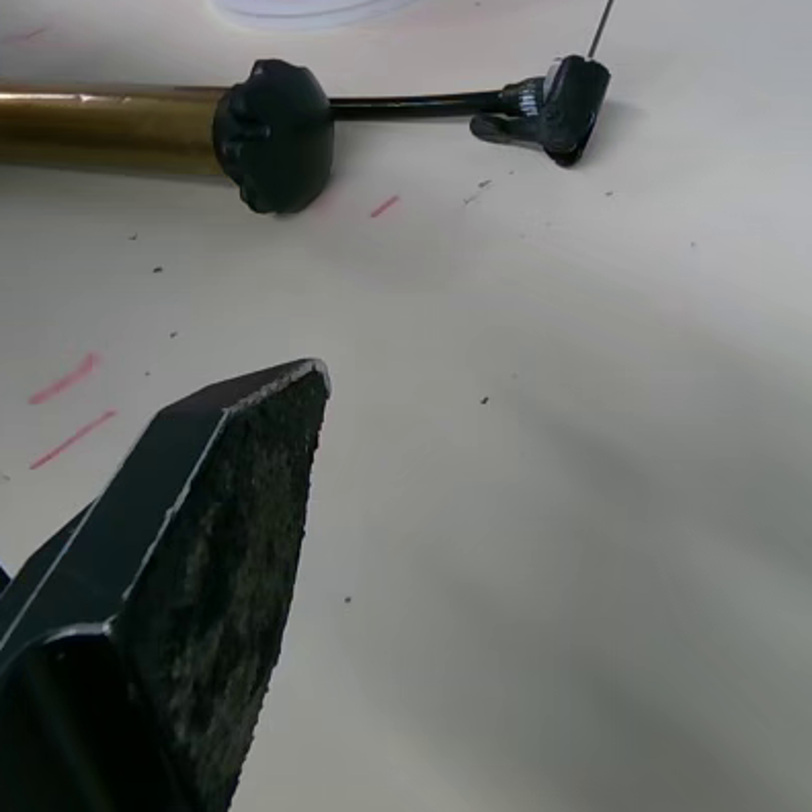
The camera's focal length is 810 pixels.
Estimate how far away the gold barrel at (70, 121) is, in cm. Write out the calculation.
Real span ~ 2.6 cm
Edge pixels: (68, 165), (72, 85)
Apparent span = sqrt((72 - 68)**2 + (165 - 85)**2) = 80 px
Distance from the camera = focal length * real span / apparent span = 810 * 2.6 / 80 = 26.3 cm
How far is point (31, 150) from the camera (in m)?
0.27
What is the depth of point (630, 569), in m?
0.15
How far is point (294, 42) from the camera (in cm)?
32.1
